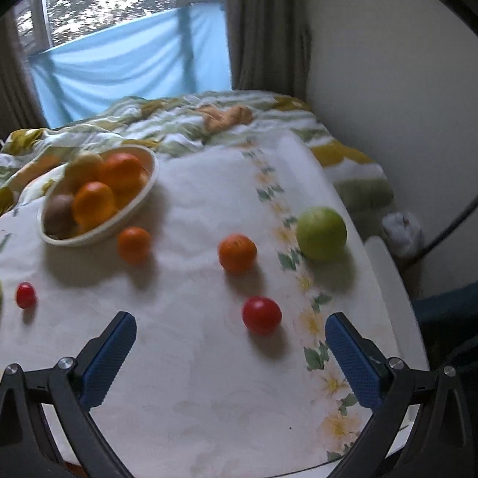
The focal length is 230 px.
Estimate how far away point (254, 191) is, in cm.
28.3
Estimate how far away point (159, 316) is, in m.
0.196
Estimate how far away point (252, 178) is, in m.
0.298
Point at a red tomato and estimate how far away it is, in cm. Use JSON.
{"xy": [261, 315], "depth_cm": 17.0}
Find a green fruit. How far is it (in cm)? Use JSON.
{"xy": [321, 232], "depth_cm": 19.2}
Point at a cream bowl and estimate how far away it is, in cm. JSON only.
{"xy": [126, 217], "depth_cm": 23.5}
